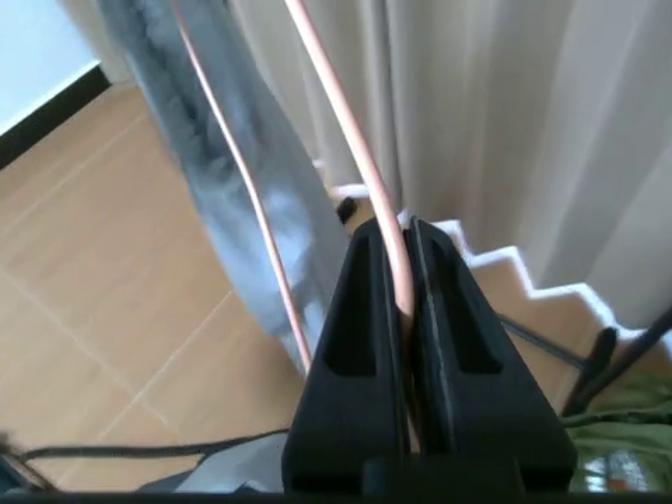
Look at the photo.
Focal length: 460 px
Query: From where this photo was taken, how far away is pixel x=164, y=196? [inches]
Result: approximately 57.1 inches
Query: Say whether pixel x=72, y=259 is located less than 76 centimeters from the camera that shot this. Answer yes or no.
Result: no
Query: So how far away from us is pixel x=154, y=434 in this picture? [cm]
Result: approximately 107.1 centimeters
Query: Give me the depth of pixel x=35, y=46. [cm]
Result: approximately 160.5 centimeters
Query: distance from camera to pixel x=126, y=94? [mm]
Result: approximately 1752 millimeters
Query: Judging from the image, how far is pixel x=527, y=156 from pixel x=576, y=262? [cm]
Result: approximately 30.2 centimeters
